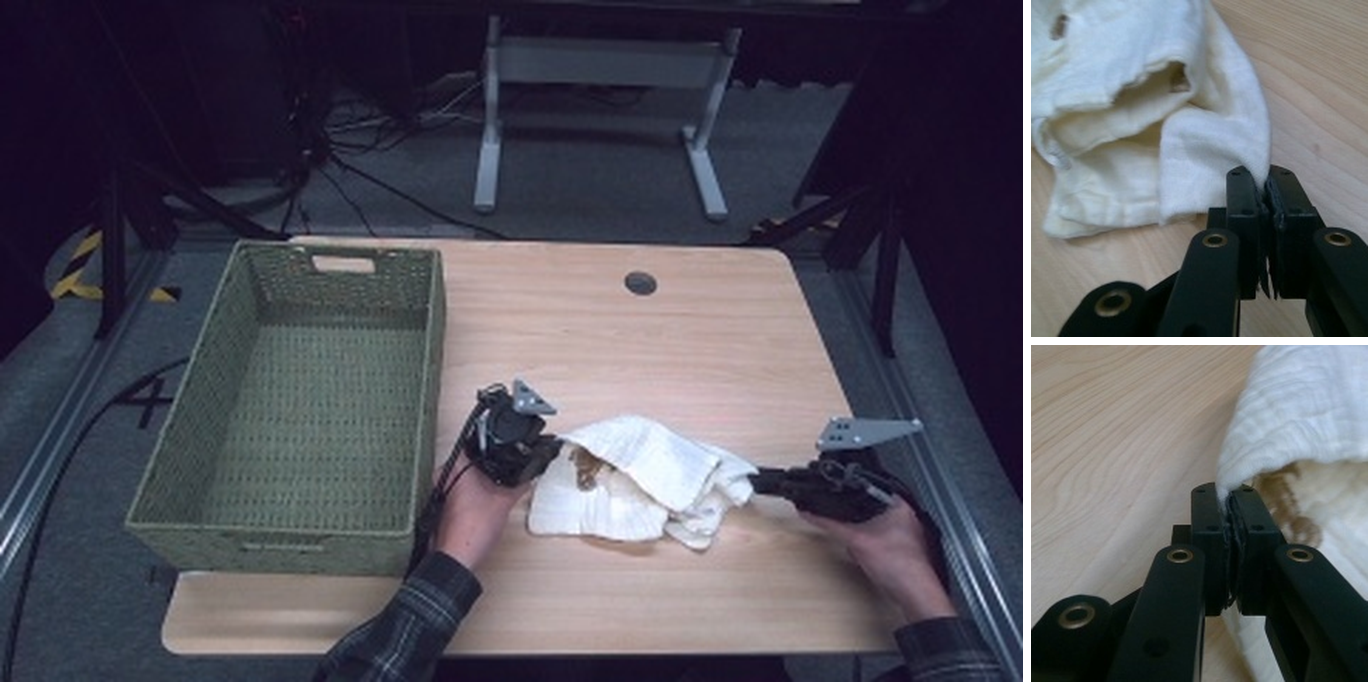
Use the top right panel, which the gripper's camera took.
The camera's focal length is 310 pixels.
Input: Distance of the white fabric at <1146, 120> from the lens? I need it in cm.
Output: 13.0 cm
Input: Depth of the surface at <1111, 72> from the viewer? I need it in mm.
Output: 131 mm
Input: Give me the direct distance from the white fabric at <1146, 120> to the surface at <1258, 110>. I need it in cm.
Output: 4.7 cm
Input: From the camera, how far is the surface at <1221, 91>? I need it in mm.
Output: 136 mm
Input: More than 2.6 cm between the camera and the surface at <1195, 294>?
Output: yes
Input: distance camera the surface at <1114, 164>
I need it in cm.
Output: 14.6 cm
